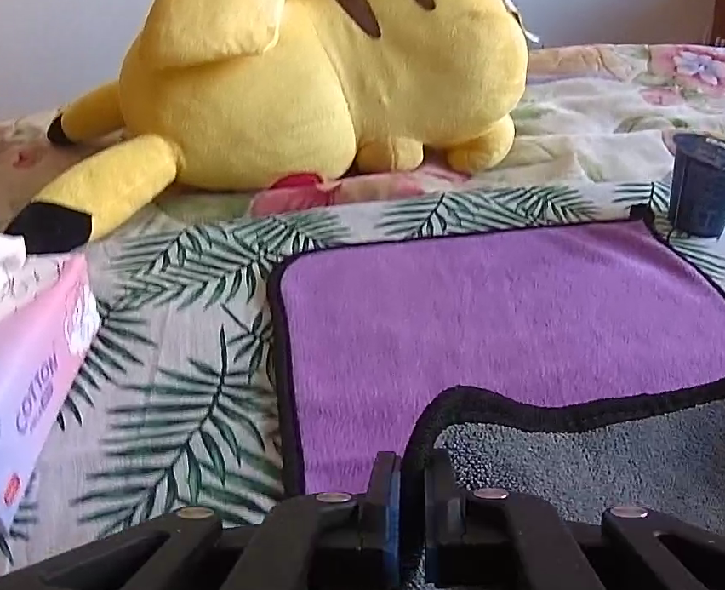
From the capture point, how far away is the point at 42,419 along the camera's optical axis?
27.5cm

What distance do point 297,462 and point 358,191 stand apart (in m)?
0.310

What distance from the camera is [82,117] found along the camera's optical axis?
0.619 meters

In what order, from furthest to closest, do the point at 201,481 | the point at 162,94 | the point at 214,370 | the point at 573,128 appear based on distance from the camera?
the point at 573,128 → the point at 162,94 → the point at 214,370 → the point at 201,481

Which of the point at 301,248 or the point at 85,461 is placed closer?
the point at 85,461

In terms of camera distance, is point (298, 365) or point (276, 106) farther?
point (276, 106)

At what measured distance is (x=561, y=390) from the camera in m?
0.299

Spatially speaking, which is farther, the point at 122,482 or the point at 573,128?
the point at 573,128

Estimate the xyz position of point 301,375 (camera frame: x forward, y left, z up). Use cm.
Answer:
(31.4, 3.0, -4.0)

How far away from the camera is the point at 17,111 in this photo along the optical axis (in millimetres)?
1404

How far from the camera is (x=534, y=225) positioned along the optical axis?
1.484 feet

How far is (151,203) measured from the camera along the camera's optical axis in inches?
19.74

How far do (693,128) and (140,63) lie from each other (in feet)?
2.038

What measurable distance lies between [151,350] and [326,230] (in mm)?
160

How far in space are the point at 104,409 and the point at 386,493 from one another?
23.6 cm

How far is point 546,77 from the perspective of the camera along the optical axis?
79.9 cm

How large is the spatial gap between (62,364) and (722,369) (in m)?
0.352

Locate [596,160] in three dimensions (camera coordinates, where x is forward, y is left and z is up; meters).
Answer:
(0.592, -0.230, 0.136)

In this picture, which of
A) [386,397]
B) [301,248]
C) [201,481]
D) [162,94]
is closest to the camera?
[201,481]

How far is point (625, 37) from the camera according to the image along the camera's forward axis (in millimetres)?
1578

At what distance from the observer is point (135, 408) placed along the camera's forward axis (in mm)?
303

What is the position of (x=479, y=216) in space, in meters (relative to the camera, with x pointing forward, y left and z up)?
(0.460, -0.086, 0.058)

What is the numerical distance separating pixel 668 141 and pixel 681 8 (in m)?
1.257
